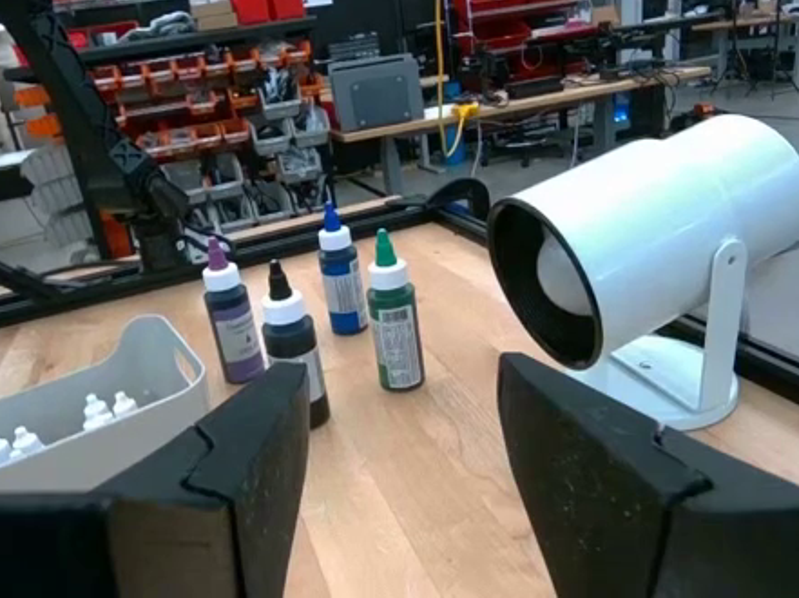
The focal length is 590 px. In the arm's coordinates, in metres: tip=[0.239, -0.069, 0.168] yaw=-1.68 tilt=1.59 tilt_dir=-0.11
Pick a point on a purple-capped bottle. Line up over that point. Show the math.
Purple-capped bottle: pixel (227, 298)
Going straight down, the gripper lands: below the picture
Gap right in the picture ≈ -0.125 m
Gap up in the picture ≈ 0.329 m
Picture right, in the arm's axes = (cos(yaw), sin(yaw)) = (cos(-1.68), sin(-1.68)) = (-0.109, -0.994)
Picture up, in the arm's axes = (-sin(yaw), cos(yaw)) = (0.994, -0.109)
Move = gap right · picture right + gap up · picture up = -0.125 · (-0.109, -0.994) + 0.329 · (0.994, -0.109) = (0.341, 0.088) m
Goal = tip + move = (0.239, -0.069) + (0.341, 0.088) = (0.580, 0.019) m
Distance to move = √(0.341² + 0.088²) = 0.352 m
Already lined up (within 0.02 m)? 0.352 ≥ 0.02, so no
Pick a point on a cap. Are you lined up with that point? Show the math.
Cap: pixel (388, 269)
Going straight down, the gripper lands: below the picture
Gap right in the picture ≈ 0.002 m
Gap up in the picture ≈ 0.290 m
Picture right, in the arm's axes = (cos(yaw), sin(yaw)) = (cos(-1.68), sin(-1.68)) = (-0.109, -0.994)
Picture up, in the arm's axes = (-sin(yaw), cos(yaw)) = (0.994, -0.109)
Move = gap right · picture right + gap up · picture up = 0.002 · (-0.109, -0.994) + 0.290 · (0.994, -0.109) = (0.288, -0.034) m
Goal = tip + move = (0.239, -0.069) + (0.288, -0.034) = (0.527, -0.103) m
Distance to move = √(0.288² + (-0.034)²) = 0.290 m
Lined up (within 0.02 m)? 0.290 ≥ 0.02, so no
